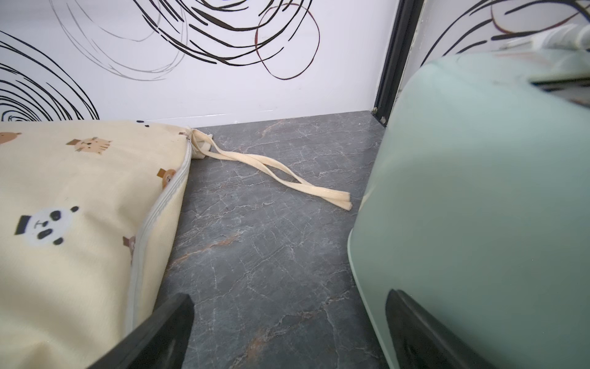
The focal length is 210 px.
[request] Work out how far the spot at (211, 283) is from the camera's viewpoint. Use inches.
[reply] Approximately 7.7 inches
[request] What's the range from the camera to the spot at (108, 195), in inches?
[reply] Approximately 6.7 inches
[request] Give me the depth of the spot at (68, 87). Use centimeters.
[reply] Approximately 38.8 centimeters
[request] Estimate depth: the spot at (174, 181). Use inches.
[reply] Approximately 9.3 inches
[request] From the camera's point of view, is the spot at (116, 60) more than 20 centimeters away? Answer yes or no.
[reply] Yes
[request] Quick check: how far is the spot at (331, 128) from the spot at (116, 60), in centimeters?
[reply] Approximately 40.9 centimeters
